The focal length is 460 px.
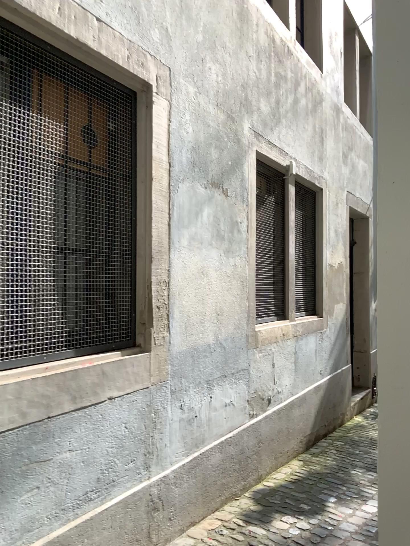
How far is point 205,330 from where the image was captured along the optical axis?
8.59 feet

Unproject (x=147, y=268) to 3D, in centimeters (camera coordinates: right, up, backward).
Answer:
(-28, 1, -219)

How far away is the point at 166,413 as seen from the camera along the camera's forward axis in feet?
7.52

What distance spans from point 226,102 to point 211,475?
2.26 meters

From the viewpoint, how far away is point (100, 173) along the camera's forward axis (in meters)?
2.10

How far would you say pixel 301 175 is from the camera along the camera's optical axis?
408 centimetres

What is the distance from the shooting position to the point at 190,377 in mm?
2482

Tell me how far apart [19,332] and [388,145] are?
4.62 ft

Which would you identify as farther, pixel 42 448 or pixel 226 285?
pixel 226 285

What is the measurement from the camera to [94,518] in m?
1.83

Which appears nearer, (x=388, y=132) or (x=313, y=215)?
(x=388, y=132)

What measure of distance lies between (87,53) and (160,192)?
0.68 meters

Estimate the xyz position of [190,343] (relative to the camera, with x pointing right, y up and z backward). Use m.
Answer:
(-0.09, -0.39, -2.48)

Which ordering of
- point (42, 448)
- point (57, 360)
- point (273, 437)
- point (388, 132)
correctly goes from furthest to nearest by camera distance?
point (273, 437)
point (57, 360)
point (42, 448)
point (388, 132)

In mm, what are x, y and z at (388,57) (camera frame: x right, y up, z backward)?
(498, 583, -1242)

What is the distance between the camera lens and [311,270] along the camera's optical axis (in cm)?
454

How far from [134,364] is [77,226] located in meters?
0.67

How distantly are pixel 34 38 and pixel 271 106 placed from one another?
2.14 m

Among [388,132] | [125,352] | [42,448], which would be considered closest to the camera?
[388,132]

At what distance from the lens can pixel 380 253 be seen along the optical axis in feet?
4.07

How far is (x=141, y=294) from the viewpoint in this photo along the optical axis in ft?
7.17

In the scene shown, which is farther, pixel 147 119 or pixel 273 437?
pixel 273 437

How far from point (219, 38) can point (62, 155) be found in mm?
1450
